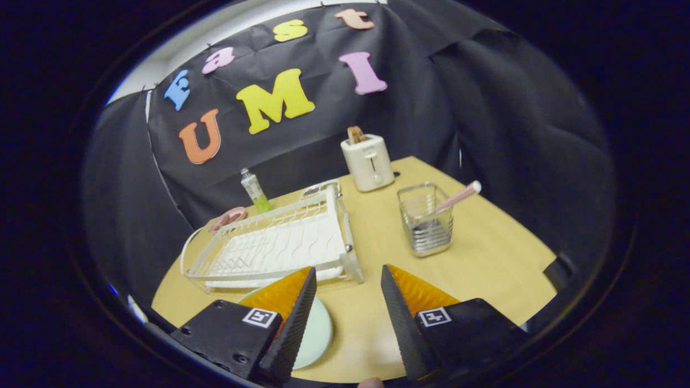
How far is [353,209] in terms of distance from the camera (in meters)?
0.490

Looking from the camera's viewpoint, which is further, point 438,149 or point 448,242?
point 438,149

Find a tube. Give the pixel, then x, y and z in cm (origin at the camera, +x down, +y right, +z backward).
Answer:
[254, 191], at (-1.3, -33.6, -60.9)

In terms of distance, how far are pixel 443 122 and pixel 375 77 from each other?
447 millimetres

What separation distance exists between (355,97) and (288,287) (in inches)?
35.38

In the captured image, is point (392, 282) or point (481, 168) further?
point (481, 168)

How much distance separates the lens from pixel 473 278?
180mm

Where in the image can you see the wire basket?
(425,219)

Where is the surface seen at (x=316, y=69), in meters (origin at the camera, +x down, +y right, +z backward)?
(-0.716, -0.149, -0.679)

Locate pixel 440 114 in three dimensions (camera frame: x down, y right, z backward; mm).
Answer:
(-494, 503, -770)

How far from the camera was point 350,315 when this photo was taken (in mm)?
193

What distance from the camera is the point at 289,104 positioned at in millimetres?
741

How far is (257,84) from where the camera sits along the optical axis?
66.3 centimetres

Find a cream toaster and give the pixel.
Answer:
(368, 161)

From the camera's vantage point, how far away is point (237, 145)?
0.770 metres

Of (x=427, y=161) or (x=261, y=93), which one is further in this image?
(x=427, y=161)

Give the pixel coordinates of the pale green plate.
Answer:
(315, 336)

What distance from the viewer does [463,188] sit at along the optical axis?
0.412 m

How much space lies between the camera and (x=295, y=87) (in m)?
0.709

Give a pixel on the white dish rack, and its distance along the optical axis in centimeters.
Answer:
(279, 247), 39.3 centimeters

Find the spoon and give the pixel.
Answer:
(458,197)

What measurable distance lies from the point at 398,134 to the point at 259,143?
0.701 metres

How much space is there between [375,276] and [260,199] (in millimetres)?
540
